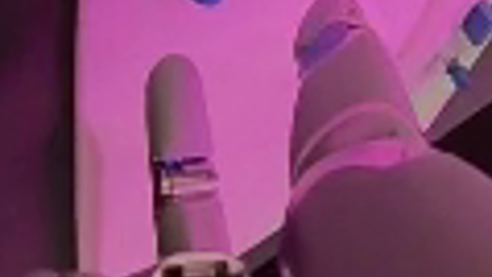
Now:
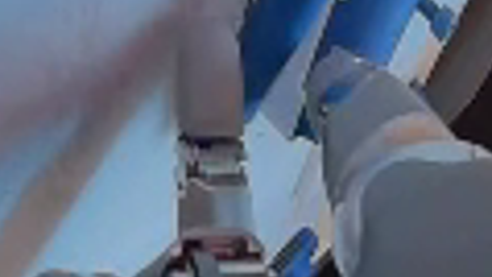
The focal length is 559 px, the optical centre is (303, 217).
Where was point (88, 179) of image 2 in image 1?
out of view
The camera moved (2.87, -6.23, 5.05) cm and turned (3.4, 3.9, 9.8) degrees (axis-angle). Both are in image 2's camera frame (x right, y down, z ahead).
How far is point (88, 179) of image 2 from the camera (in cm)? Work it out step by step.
In image 1: out of view, so can't triangulate
Depth ≈ 13.3 cm
